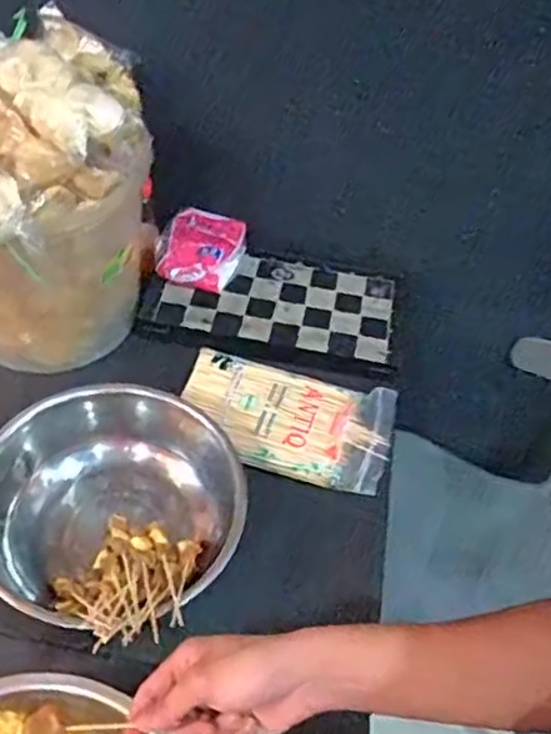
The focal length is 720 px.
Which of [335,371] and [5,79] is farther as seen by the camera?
[335,371]

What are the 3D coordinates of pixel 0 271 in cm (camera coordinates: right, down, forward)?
(-29.8, -10.3, 78.2)

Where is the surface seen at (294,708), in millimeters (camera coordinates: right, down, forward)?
(12, 226, 470)

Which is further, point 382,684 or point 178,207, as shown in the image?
point 178,207

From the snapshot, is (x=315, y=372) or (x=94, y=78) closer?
(x=94, y=78)

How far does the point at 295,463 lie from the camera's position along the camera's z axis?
2.838ft

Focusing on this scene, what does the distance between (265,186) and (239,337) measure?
0.20m

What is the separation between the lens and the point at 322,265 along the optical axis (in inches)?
41.27

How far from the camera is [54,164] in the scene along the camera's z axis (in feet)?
2.37

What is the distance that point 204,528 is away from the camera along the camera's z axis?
821 mm

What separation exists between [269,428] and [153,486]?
0.16m

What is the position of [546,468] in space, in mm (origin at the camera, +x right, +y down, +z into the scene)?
(470, 177, 1266)

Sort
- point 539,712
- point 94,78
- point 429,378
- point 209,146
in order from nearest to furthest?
point 539,712 < point 94,78 < point 209,146 < point 429,378

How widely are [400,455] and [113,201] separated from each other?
2.293 ft

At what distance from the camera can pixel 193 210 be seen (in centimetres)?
102.8

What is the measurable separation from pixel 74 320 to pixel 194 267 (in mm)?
198

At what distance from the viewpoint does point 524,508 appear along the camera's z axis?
1264mm

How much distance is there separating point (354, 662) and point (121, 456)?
471 millimetres

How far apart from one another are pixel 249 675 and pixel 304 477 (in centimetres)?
41.9

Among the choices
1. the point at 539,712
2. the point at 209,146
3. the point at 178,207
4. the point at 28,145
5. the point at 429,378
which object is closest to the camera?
the point at 539,712

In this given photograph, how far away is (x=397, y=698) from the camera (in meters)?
0.47

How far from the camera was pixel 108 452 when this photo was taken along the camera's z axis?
0.85m

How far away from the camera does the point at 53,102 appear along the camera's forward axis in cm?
72.1
